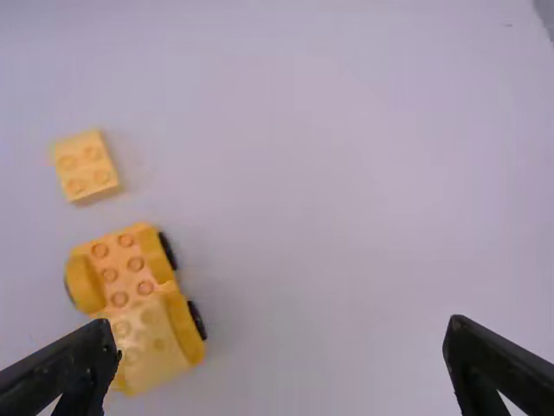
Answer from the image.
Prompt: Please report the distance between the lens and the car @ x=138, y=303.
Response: around 19.4 cm

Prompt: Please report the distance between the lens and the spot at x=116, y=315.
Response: around 18.4 cm

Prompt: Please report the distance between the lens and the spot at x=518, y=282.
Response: around 28.0 cm

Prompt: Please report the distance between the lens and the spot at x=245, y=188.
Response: around 24.8 cm

